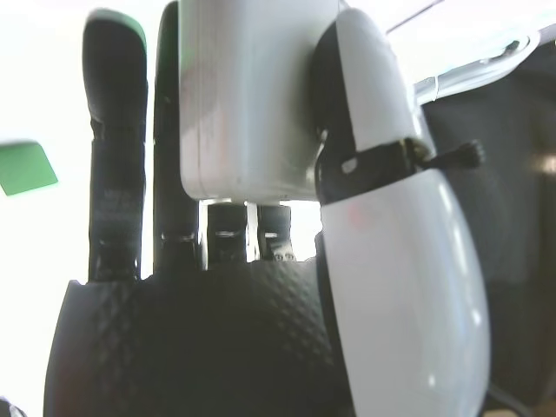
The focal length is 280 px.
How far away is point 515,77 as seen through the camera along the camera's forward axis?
516mm
